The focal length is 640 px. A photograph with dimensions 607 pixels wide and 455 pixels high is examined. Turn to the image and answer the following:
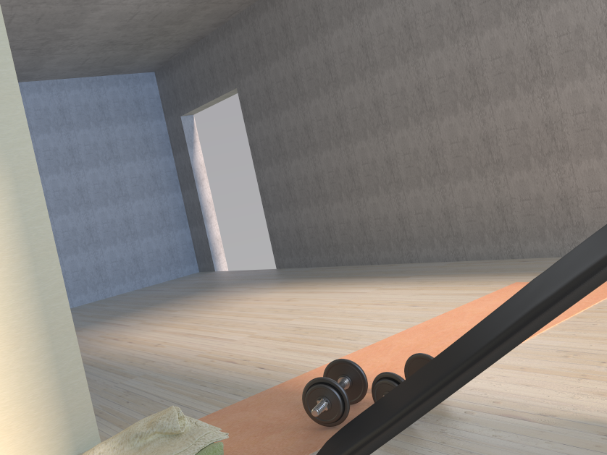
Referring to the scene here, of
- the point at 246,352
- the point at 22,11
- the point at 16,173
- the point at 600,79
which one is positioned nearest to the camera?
the point at 16,173

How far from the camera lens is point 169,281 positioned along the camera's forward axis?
27.1 ft

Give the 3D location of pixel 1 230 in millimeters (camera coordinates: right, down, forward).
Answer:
(-1145, 11, 2399)

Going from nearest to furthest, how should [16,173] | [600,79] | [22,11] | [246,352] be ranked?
1. [16,173]
2. [246,352]
3. [600,79]
4. [22,11]

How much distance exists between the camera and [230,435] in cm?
237

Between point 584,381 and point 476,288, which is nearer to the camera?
point 584,381

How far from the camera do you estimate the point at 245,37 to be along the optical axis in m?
6.71

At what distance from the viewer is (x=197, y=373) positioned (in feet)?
11.0

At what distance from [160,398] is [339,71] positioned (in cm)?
359

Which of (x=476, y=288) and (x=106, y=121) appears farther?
(x=106, y=121)

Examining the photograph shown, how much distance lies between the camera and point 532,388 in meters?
2.23

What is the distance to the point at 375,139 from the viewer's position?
18.1ft

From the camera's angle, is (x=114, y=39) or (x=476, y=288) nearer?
(x=476, y=288)

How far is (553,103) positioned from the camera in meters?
4.19

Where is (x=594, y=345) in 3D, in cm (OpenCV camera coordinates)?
(112, 45, 252)

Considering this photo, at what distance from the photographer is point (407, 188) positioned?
5.36 m

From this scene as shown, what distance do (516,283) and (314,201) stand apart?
2.83 meters

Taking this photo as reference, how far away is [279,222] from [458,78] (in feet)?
9.24

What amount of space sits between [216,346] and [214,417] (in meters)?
1.32

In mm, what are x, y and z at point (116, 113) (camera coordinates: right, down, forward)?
(-2404, -1465, 8161)

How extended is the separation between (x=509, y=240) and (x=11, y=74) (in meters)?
3.51

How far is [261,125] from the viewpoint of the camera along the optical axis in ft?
22.4

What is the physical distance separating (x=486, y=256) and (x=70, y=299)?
16.6ft
